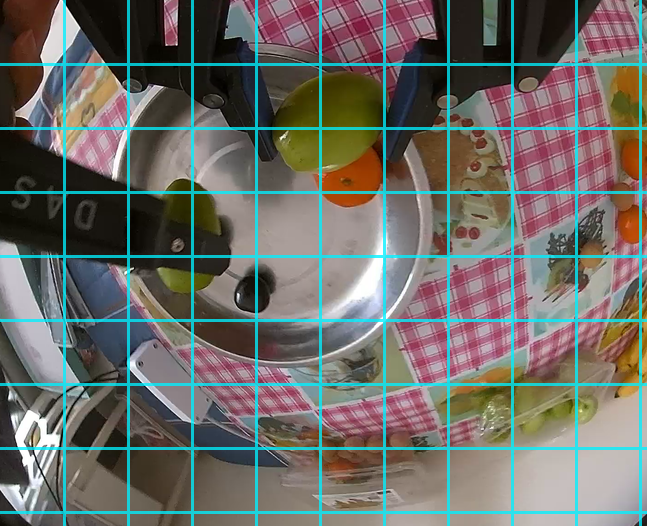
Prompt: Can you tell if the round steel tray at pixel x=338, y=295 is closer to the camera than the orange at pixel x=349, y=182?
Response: no

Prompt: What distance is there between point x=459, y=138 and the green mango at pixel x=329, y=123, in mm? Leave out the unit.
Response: 114

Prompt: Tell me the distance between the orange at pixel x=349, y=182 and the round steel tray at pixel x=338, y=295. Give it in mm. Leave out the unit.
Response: 99

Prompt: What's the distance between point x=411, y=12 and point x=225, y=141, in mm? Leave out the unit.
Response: 156

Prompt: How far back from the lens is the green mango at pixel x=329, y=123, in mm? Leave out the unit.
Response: 92

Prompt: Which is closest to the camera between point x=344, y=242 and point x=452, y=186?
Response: point x=452, y=186

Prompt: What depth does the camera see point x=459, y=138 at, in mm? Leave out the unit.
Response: 157

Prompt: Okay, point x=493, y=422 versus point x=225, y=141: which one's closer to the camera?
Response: point x=225, y=141

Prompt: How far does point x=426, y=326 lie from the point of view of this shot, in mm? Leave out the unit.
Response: 229

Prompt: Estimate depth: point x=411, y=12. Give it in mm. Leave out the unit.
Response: 119

